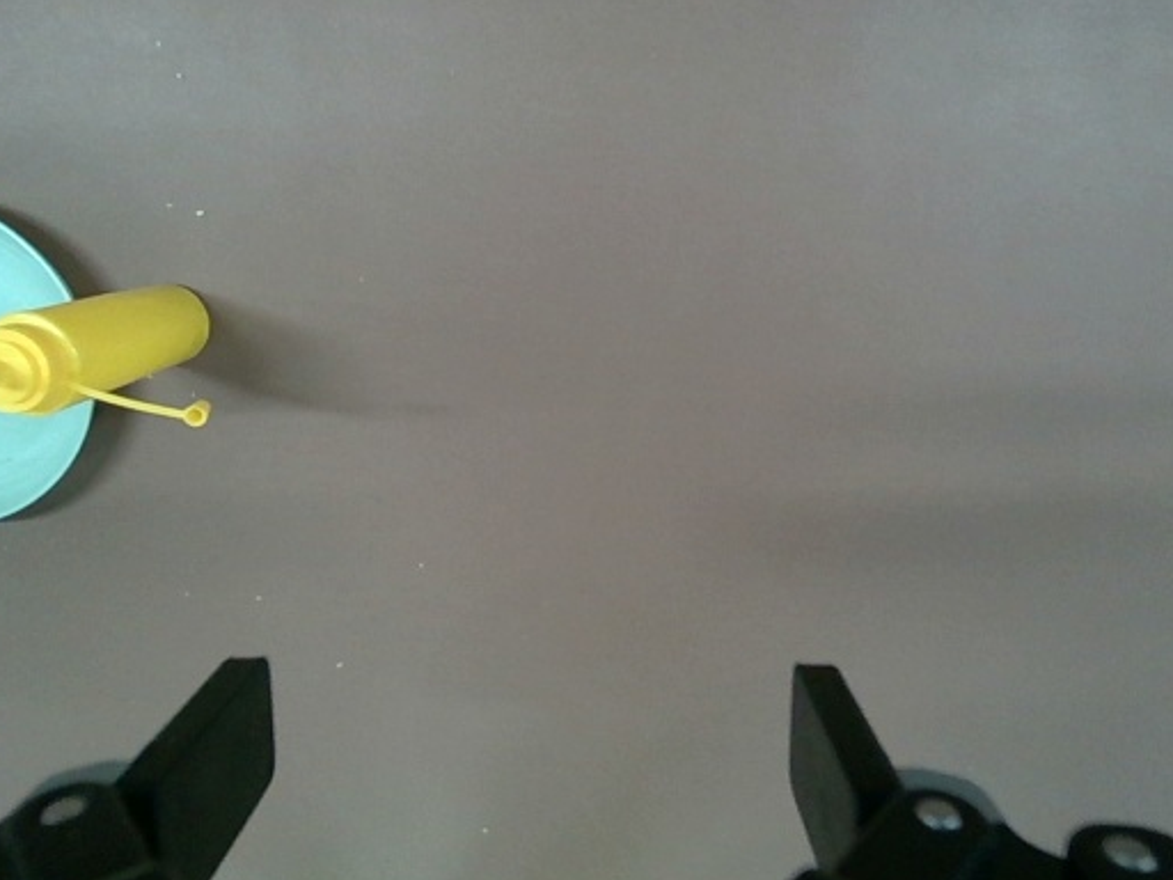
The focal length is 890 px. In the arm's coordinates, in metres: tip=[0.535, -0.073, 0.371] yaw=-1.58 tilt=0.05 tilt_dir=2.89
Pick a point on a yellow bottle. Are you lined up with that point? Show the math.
Yellow bottle: at (46, 358)
Spot straight below the gripper: (582, 359)
Offset right in the image ≈ -0.229 m
Offset up in the image ≈ 0.027 m
Image right, in the arm's axes = (cos(yaw), sin(yaw)) = (cos(-1.58), sin(-1.58)) = (-0.009, -1.000)
Image up, in the arm's axes = (-sin(yaw), cos(yaw)) = (1.000, -0.009)
Move = offset right × image right + offset up × image up = -0.229 × (-0.009, -1.000) + 0.027 × (1.000, -0.009) = (0.029, 0.229) m
Target = tip + move = (0.535, -0.073) + (0.029, 0.229) = (0.564, 0.156) m
Length of the move = √(0.029² + 0.229²) = 0.231 m
Lined up (within 0.02 m)? 0.231 ≥ 0.02, so no
